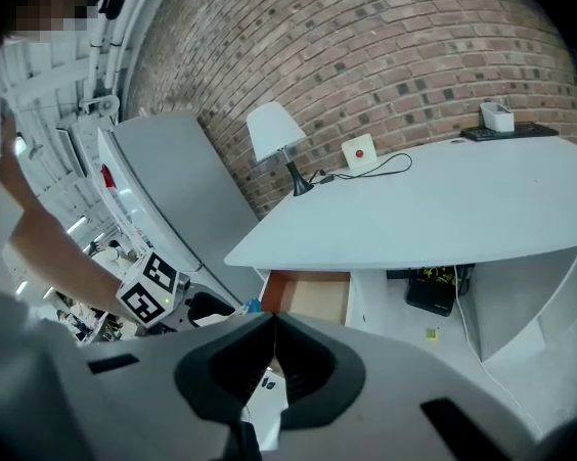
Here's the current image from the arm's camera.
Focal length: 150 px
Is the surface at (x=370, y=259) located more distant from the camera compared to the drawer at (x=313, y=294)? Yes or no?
No
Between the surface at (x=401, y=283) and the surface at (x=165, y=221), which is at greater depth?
The surface at (x=401, y=283)
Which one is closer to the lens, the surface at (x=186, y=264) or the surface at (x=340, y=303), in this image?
The surface at (x=340, y=303)
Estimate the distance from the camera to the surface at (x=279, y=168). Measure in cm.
Around 84.3 centimeters
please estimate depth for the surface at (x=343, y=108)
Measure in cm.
Around 54.2 centimeters
